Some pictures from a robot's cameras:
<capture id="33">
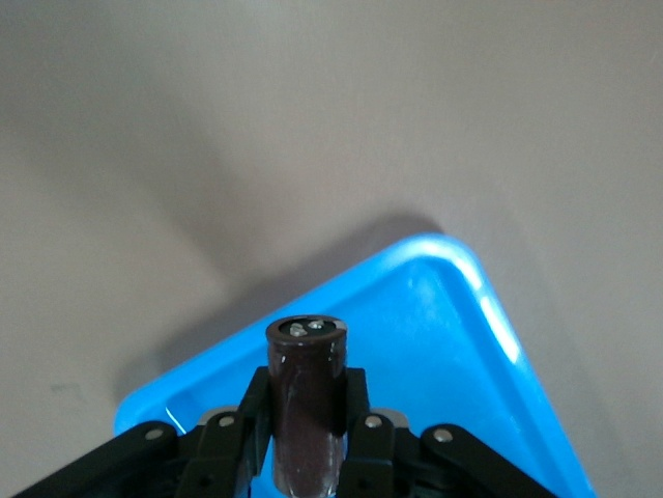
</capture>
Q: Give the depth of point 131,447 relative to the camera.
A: roughly 10 centimetres
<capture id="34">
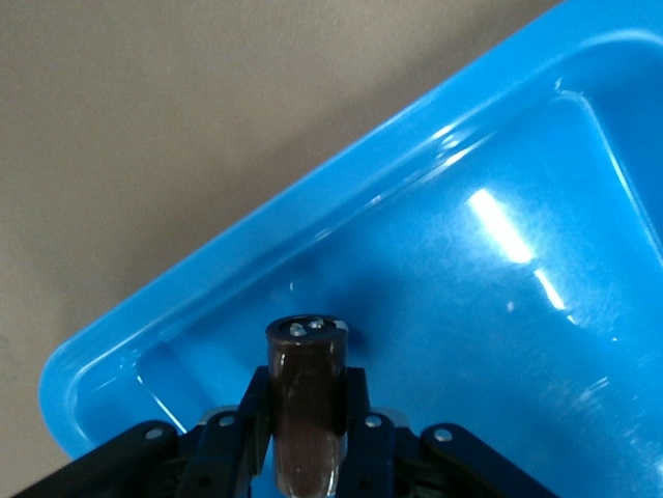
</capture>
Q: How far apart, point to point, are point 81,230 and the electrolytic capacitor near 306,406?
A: roughly 12 centimetres
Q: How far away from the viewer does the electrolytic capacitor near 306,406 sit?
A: roughly 14 centimetres
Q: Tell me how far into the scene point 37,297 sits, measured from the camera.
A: roughly 17 centimetres
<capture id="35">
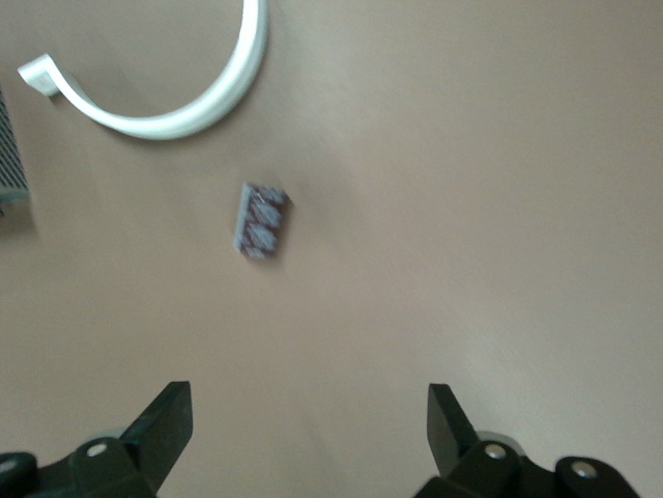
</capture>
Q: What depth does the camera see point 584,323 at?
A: roughly 28 centimetres
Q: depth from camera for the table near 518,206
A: roughly 28 centimetres
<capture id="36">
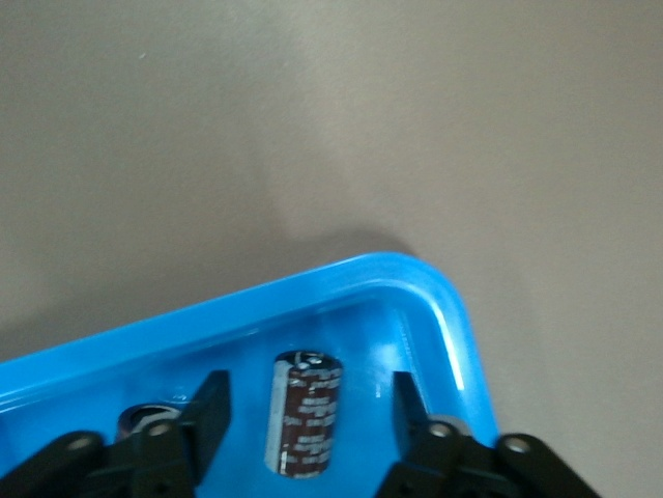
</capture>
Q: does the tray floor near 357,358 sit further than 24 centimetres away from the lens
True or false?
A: false
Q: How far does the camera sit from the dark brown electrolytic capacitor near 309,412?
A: roughly 16 centimetres
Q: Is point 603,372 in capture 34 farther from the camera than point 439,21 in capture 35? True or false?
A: false
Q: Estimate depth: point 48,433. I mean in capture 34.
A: roughly 19 centimetres
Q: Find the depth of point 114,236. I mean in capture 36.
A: roughly 18 centimetres
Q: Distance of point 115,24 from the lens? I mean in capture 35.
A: roughly 30 centimetres
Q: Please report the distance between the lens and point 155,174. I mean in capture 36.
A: roughly 18 centimetres
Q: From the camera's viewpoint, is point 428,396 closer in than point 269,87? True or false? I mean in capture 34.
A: false
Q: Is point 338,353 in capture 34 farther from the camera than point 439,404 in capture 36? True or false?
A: false
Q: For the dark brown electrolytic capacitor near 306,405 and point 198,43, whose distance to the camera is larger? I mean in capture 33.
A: point 198,43
